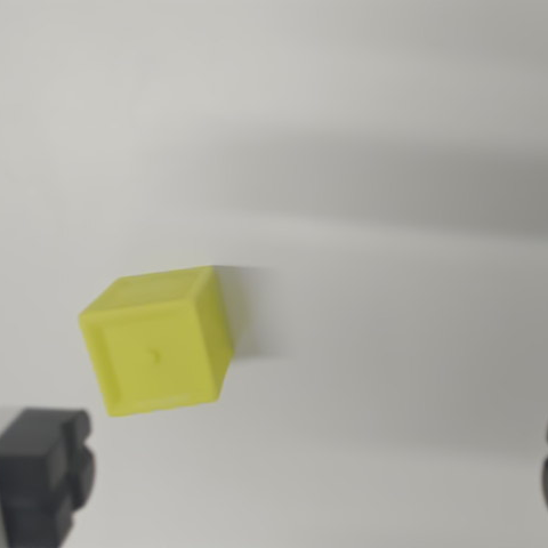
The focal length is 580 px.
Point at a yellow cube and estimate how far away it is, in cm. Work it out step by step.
Pixel: (156, 331)
Edge pixels: (89, 352), (227, 330)
Span in pixels = √((227 − 89)² + (352 − 330)²) = 140 px
True span ≈ 7.1 cm
Distance = focal length × true span / span in pixels = 580 × 7.1 / 140 = 29.4 cm
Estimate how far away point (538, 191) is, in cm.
30.5
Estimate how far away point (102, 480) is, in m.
0.35
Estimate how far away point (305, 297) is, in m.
0.32
